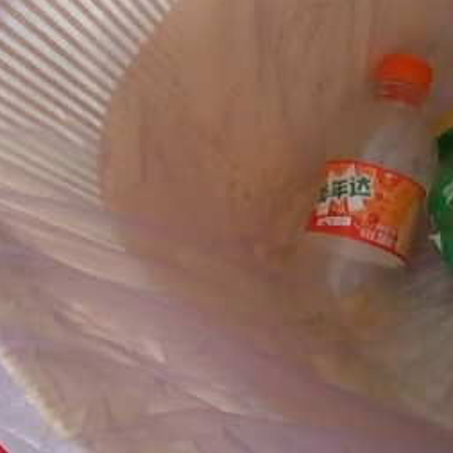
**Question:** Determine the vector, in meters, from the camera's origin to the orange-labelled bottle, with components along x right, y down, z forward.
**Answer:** (0.059, -0.003, 0.362)

